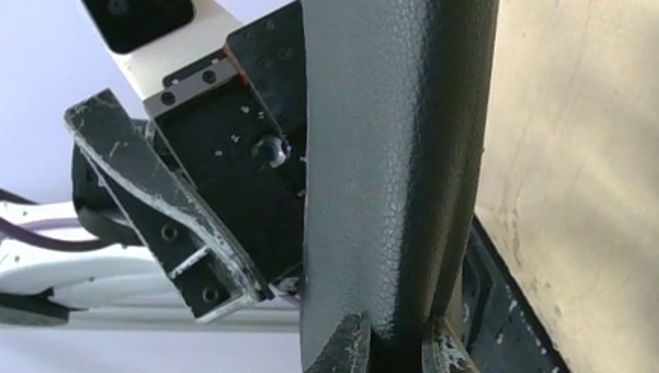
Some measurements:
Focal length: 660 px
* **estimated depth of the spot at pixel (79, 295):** 58 cm
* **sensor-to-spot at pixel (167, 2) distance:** 30 cm
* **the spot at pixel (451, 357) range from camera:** 11 cm
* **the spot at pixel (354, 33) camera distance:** 13 cm
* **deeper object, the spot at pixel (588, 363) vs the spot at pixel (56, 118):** the spot at pixel (56, 118)
